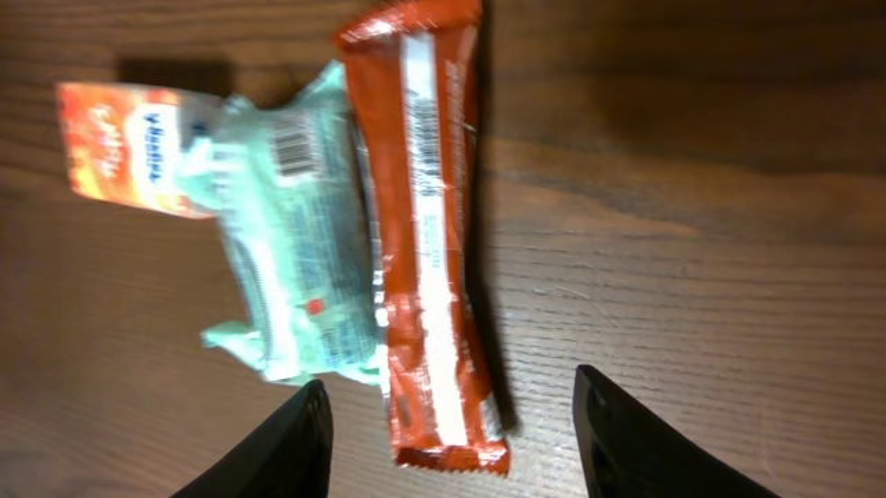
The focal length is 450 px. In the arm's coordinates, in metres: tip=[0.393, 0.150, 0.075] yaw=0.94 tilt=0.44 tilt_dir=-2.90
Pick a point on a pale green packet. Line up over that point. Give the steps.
Pale green packet: pixel (266, 174)
Going straight down, the gripper lands at: (513, 307)
Offset right in the image ~ -0.078 m
Offset up in the image ~ 0.049 m
Image right, in the arm's axes = (cos(yaw), sin(yaw)) = (cos(0.94), sin(0.94)) = (0.590, 0.808)
Image up, in the arm's axes = (-sin(yaw), cos(yaw)) = (-0.808, 0.590)
Move = offset right * image right + offset up * image up = -0.078 * (0.590, 0.808) + 0.049 * (-0.808, 0.590) = (-0.086, -0.034) m
New position = tip + move = (0.393, 0.150) + (-0.086, -0.034) = (0.307, 0.116) m
Length of the move = sqrt((-0.086)**2 + (-0.034)**2) = 0.092 m
Lined up before moving (within 0.02 m)? 0.092 >= 0.02, so no
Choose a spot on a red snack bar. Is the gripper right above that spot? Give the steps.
Red snack bar: pixel (407, 43)
Going straight down, the gripper lands at: (513, 307)
Offset right in the image ~ -0.032 m
Offset up in the image ~ 0.092 m
Image right, in the arm's axes = (cos(yaw), sin(yaw)) = (cos(0.94), sin(0.94)) = (0.590, 0.808)
Image up, in the arm's axes = (-sin(yaw), cos(yaw)) = (-0.808, 0.590)
Move = offset right * image right + offset up * image up = -0.032 * (0.590, 0.808) + 0.092 * (-0.808, 0.590) = (-0.093, 0.028) m
New position = tip + move = (0.393, 0.150) + (-0.093, 0.028) = (0.300, 0.178) m
Length of the move = sqrt((-0.093)**2 + 0.028**2) = 0.097 m
Lined up (within 0.02 m)? 0.097 >= 0.02, so no
